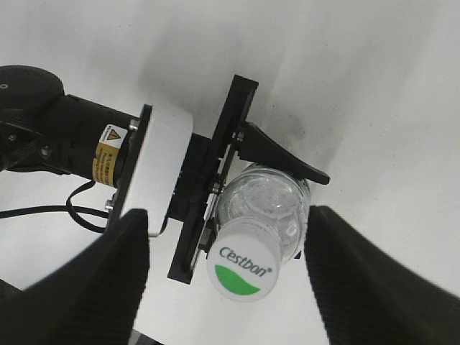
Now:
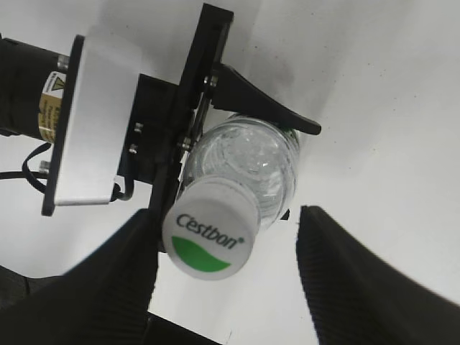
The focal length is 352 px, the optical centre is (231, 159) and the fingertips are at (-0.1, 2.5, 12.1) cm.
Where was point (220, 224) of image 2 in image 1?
[253, 256]
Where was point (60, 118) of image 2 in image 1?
[126, 166]
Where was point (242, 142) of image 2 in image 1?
[262, 188]
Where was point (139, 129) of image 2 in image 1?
[179, 175]
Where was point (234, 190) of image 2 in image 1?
[263, 230]
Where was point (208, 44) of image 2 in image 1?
[237, 107]
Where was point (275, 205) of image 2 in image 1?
[292, 244]
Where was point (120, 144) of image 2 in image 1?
[172, 189]
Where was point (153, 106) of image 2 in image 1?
[190, 156]
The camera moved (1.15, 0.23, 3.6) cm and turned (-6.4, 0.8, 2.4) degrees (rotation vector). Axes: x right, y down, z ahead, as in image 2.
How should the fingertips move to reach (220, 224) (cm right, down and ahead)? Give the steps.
Match in image 1: (253, 256)
Lens distortion: small
Corrected for the turn = (253, 256) rotated by (6.4, -0.8, -2.4) degrees = (251, 214)
Shift in x = 251 - 220 = 31 px
Pixels from centre = 251 - 231 = 20 px
Depth = (focal length * move right - pixels from centre * move ahead) / shift = (352 * 1.15 - 20 * 3.6) / 31 = (404.8 - 72) / 31 = 332.8 / 31 = 10.7 cm
Right of the camera = (x - centre x) * depth / focal length = (220 - 231) * 10.7 / 352 = -0.3 cm
Down from the camera = (y - centre y) * depth / focal length = (224 - 159) * 10.7 / 352 = 2.0 cm
From the fingertips = (right, down, depth) - fingertips = (-0.3, 2.0, 10.7) - (-0.1, 2.5, 12.1) = (-0.2, -0.5, -1.4) cm
Would the fingertips close on that exact spot? maybe
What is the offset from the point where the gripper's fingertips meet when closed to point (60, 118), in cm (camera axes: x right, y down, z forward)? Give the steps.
Match in image 1: (126, 166)
Lens distortion: small
Corrected for the turn = (126, 166) rotated by (6.4, -0.8, -2.4) degrees = (120, 131)
Shift in x = 120 - 60 = 60 px
Pixels from centre = 120 - 231 = -111 px
Depth = (focal length * move right - pixels from centre * move ahead) / shift = (352 * 1.15 - (-111) * 3.6) / 60 = (404.8 - (-399.6)) / 60 = 804.4 / 60 = 13.4 cm
Right of the camera = (x - centre x) * depth / focal length = (60 - 231) * 13.4 / 352 = -6.5 cm
Down from the camera = (y - centre y) * depth / focal length = (118 - 159) * 13.4 / 352 = -1.6 cm
From the fingertips = (right, down, depth) - fingertips = (-6.5, -1.6, 13.4) - (-0.1, 2.5, 12.1) = (-6.4, -4.1, 1.3) cm
Would the fingertips close on that exact spot? no
